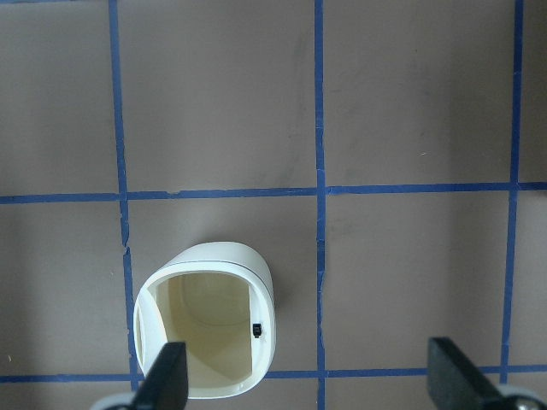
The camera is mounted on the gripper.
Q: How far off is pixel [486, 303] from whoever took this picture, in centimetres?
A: approx. 49.7 centimetres
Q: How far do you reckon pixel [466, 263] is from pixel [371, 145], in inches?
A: approx. 7.5 inches
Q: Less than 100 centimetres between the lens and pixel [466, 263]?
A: yes
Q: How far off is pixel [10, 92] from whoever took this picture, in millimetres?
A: approx. 466 millimetres
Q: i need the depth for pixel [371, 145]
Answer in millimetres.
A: approx. 474 millimetres
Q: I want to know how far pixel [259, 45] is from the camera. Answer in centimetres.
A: approx. 45.9 centimetres
